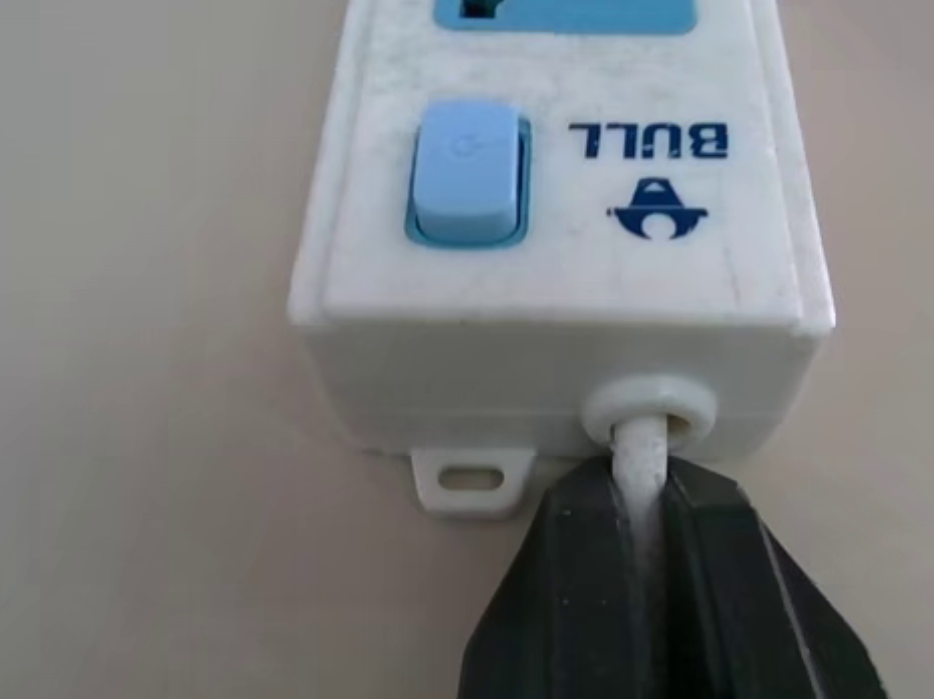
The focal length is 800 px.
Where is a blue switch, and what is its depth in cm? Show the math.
Position in the image: (467, 177)
Edges: (414, 171), (522, 175)
Size in pixels = √((522 − 414)² + (175 − 171)²) = 108 px
True size ≈ 1.2 cm
Distance = focal length × true size / size in pixels = 800 × 1.2 / 108 = 8.9 cm
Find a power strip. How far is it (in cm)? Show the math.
Position in the image: (561, 244)
Edges: (306, 228), (816, 228)
Size in pixels = 816 − 306 = 510 px
True size ≈ 5.7 cm
Distance = focal length × true size / size in pixels = 800 × 5.7 / 510 = 8.9 cm
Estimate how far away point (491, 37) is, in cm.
10.1
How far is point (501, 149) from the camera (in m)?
0.087
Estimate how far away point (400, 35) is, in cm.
10.2
